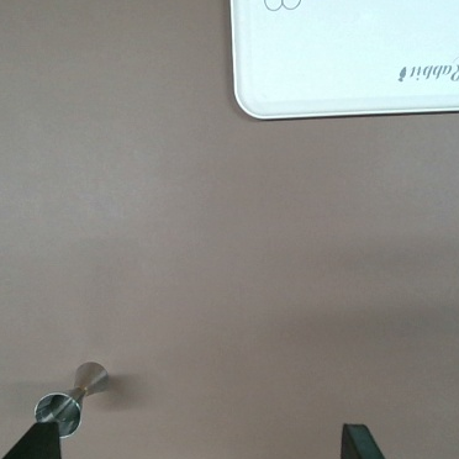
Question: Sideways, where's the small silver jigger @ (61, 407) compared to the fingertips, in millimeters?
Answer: left: 166 mm

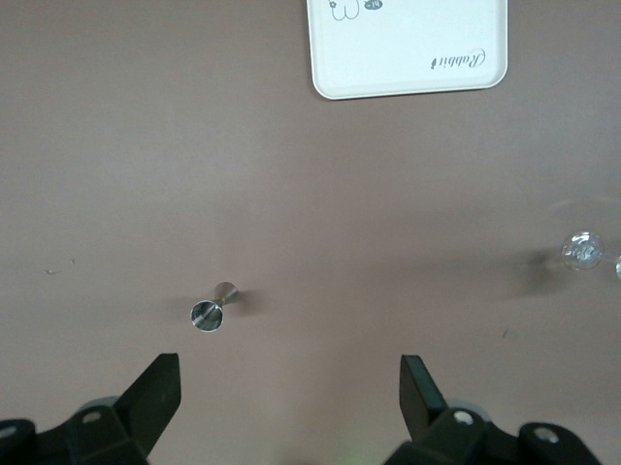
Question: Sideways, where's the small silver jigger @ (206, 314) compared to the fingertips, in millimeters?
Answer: left: 150 mm

